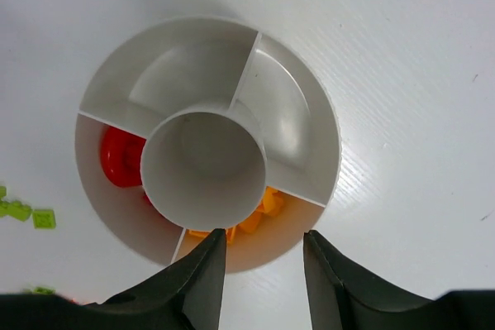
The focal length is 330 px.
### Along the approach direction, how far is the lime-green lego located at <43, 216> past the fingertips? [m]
0.084 meters.

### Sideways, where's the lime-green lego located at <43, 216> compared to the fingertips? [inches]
7.6 inches left, approximately.

